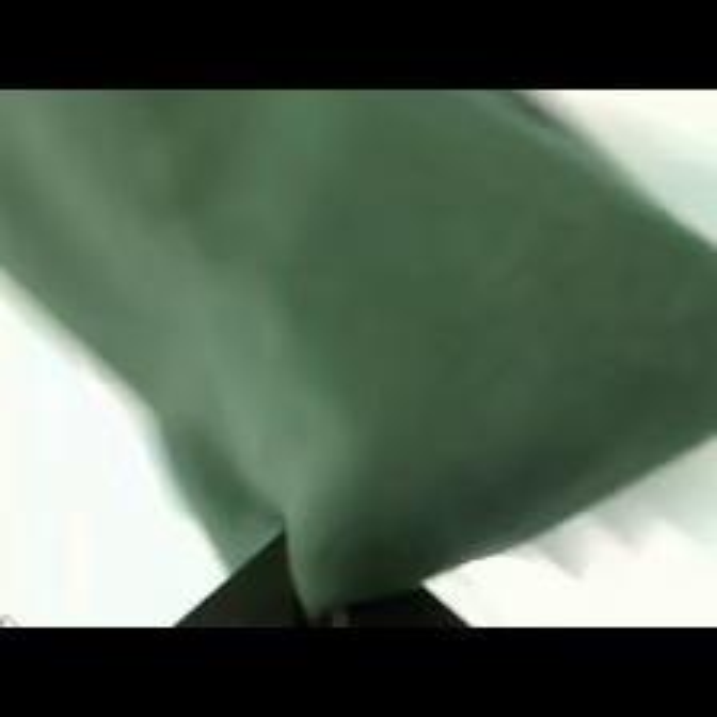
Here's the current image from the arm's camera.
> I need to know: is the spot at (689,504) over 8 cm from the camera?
Yes
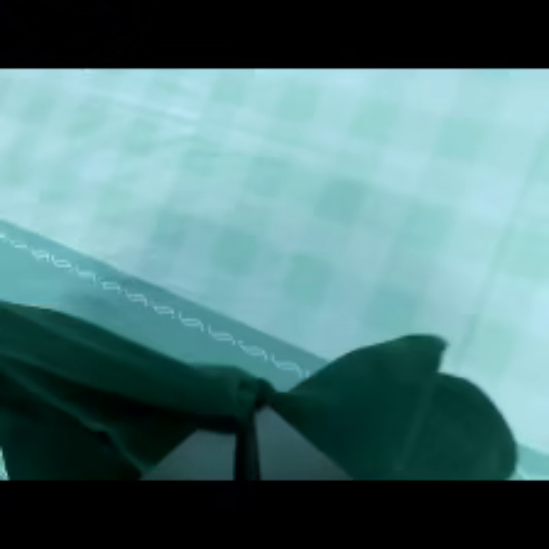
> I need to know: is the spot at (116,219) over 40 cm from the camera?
Yes
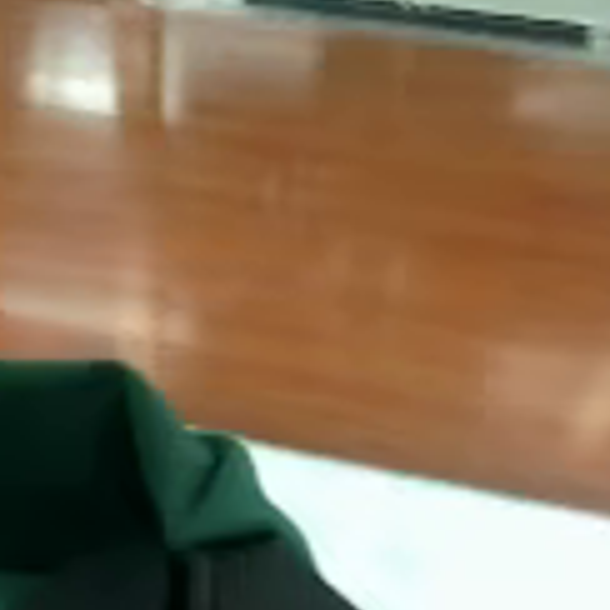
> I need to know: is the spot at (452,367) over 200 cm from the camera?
No
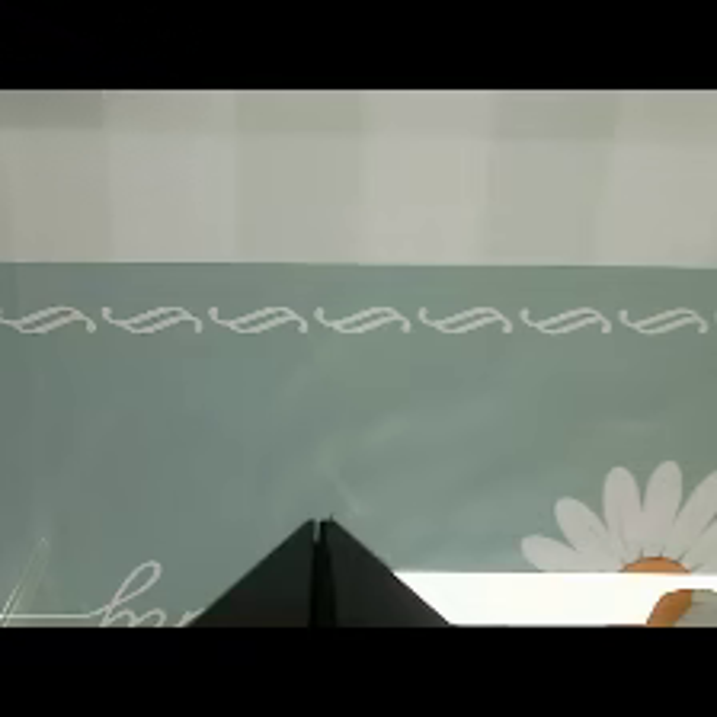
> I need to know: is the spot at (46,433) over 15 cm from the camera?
Yes
